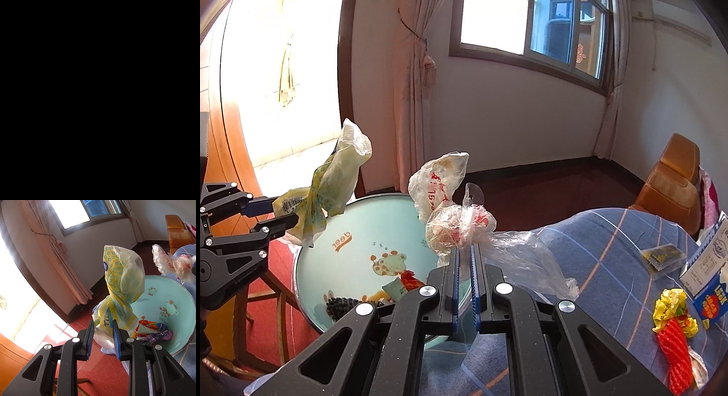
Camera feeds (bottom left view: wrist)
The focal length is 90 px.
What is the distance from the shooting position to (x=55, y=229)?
0.707 m

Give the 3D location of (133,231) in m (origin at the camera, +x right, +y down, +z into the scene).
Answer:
(0.880, -1.705, 1.804)

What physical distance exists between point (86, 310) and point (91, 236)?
98.3 cm

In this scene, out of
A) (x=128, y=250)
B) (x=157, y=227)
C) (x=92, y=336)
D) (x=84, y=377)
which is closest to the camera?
(x=92, y=336)

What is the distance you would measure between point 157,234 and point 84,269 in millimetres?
2235

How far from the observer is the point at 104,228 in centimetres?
118.7

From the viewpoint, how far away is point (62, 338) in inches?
39.17

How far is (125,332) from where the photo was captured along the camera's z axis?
0.088 m

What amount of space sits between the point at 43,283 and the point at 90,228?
93.1 centimetres

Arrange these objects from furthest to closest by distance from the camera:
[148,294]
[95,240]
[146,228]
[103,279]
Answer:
[146,228] > [103,279] > [95,240] > [148,294]

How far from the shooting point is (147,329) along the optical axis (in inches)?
11.07

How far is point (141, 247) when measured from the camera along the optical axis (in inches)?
79.36

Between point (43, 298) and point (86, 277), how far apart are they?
60.0 centimetres

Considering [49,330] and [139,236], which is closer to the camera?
[49,330]

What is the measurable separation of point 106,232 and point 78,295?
3.575 ft

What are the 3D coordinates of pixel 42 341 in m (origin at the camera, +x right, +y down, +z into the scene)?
(-0.832, 0.638, 1.104)

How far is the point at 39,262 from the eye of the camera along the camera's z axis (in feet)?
2.305

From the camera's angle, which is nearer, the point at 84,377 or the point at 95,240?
the point at 84,377

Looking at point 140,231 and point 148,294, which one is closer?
point 148,294

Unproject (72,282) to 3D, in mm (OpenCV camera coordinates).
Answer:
(-250, -153, 888)

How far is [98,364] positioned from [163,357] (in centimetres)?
77.3

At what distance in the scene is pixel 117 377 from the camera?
1.633 ft

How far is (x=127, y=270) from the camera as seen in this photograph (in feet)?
0.385
